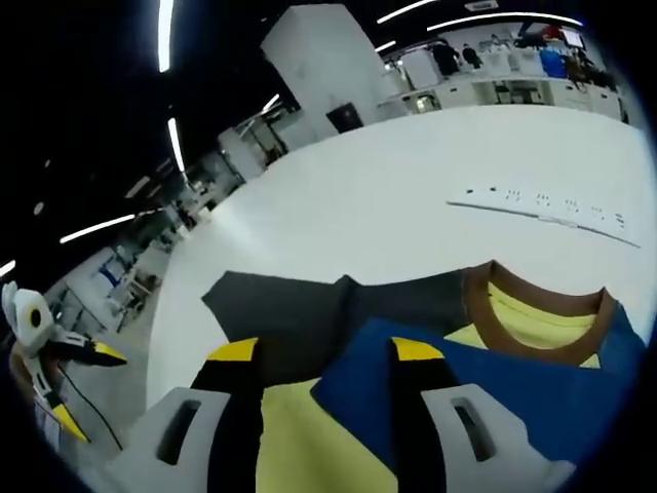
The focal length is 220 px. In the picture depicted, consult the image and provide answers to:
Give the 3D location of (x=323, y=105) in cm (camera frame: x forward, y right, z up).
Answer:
(253.3, -1.2, 193.3)

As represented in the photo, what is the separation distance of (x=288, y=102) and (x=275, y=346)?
371.2 centimetres

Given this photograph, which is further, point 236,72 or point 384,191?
point 236,72

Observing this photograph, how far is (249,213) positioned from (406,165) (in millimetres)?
537

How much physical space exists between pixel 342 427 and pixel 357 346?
0.069 metres

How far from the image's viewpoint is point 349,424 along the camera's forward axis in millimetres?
113

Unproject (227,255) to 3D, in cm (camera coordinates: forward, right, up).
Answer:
(51.6, -24.8, -2.3)

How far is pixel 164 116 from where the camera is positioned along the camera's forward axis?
263.1 cm

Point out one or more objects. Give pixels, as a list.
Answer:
- blue sleeve (522, 386)

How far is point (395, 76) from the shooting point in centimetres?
168.1

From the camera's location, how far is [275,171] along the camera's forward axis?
1222mm

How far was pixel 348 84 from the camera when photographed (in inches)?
85.29

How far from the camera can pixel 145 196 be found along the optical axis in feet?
12.756

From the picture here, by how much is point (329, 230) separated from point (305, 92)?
3.125 meters

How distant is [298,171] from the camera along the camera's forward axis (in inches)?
33.83

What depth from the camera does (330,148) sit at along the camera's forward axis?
908 mm

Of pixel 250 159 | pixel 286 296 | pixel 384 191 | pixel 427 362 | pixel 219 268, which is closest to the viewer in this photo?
pixel 427 362

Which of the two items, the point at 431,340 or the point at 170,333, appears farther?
the point at 170,333
